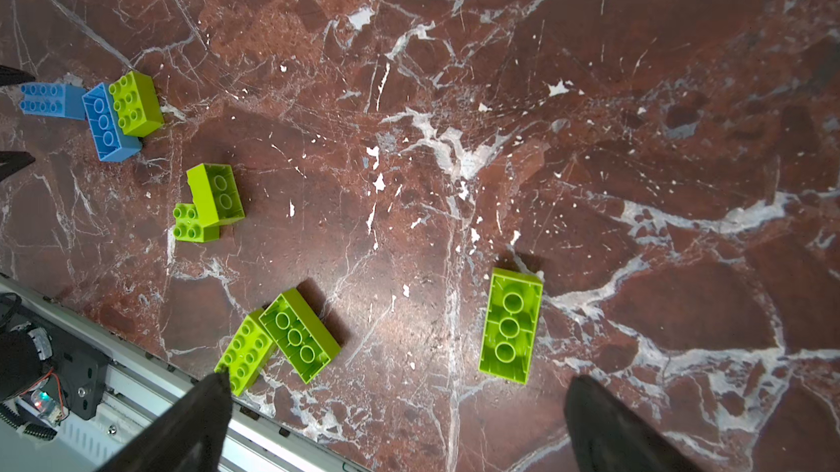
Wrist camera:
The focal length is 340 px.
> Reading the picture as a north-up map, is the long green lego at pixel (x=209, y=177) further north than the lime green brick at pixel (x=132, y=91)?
No
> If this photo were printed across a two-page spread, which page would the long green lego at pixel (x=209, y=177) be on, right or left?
Left
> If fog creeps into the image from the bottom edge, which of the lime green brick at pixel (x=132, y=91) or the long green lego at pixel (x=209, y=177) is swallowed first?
The long green lego
